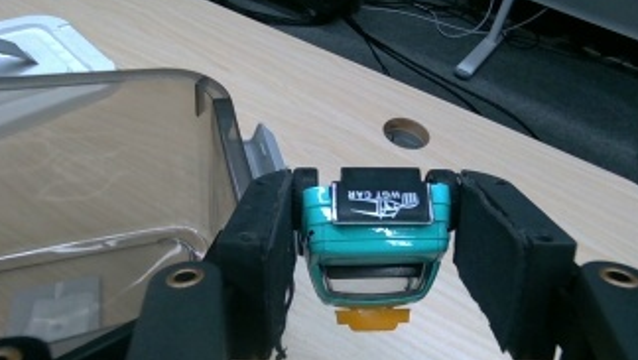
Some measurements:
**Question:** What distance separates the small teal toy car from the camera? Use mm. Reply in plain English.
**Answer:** Looks like 92 mm.

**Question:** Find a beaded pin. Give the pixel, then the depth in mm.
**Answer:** I can't tell, because I don't see any beaded pin.

